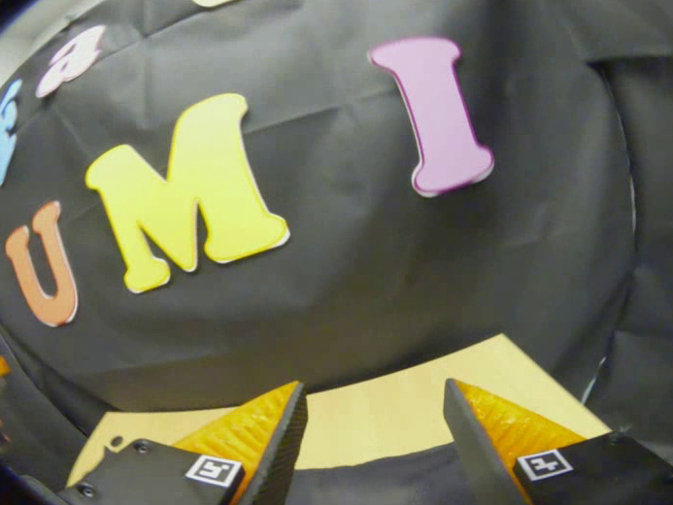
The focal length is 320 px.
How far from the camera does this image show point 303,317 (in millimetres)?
548

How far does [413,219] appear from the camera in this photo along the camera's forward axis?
0.509 m

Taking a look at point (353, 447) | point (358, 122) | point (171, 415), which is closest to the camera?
point (353, 447)

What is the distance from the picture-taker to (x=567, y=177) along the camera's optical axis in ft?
1.601

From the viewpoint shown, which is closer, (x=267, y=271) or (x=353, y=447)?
(x=353, y=447)

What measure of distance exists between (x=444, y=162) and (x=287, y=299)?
1.256 ft

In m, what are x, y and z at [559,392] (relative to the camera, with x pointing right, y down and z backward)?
(0.338, 0.248, -0.339)

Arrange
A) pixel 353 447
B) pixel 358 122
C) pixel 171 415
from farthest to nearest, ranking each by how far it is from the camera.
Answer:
pixel 171 415
pixel 358 122
pixel 353 447

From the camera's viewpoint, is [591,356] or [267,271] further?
[591,356]

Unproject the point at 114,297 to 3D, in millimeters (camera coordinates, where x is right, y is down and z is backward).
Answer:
(-471, 101, -521)

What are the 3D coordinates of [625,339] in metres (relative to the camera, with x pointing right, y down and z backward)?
(0.808, 0.280, -0.552)

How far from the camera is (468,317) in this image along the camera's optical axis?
56.3 cm

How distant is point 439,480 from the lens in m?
0.267

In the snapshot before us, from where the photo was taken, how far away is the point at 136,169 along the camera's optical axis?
486mm

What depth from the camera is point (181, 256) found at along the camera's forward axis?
20.65 inches

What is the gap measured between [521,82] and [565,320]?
61.9 cm

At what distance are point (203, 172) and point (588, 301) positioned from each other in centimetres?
88.7

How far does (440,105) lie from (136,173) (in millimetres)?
575

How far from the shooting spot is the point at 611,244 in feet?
1.693

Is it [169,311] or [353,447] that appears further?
[169,311]

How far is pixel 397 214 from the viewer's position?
1.658ft

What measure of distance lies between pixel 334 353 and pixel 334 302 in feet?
0.417

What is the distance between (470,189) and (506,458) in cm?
51.6
